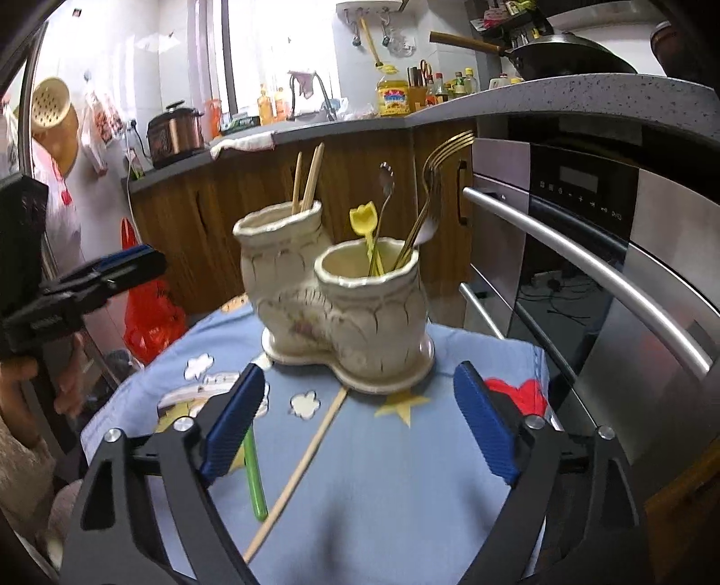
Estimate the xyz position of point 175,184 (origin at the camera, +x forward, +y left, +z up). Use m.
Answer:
(0.860, 0.718, 0.439)

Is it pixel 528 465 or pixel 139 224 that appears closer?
pixel 528 465

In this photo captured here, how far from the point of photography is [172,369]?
0.935 feet

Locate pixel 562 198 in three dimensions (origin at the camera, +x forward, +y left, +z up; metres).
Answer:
(0.263, -0.259, 0.122)

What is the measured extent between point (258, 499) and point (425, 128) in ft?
2.981

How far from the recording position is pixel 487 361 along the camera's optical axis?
24.9cm

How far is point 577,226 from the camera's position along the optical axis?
24.5cm

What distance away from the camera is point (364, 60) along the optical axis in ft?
3.530

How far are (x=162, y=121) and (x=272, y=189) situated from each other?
63.6cm

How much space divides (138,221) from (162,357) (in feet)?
3.290

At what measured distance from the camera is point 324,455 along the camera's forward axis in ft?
0.628

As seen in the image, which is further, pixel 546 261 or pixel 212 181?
pixel 212 181

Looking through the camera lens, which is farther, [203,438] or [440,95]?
[440,95]

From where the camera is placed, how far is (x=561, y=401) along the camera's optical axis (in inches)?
11.82

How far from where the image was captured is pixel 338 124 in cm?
80.6

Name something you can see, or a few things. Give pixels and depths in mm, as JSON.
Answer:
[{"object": "blue cartoon cloth", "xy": [382, 473], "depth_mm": 173}]

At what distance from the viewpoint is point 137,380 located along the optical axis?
260 millimetres

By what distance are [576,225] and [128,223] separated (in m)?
1.113
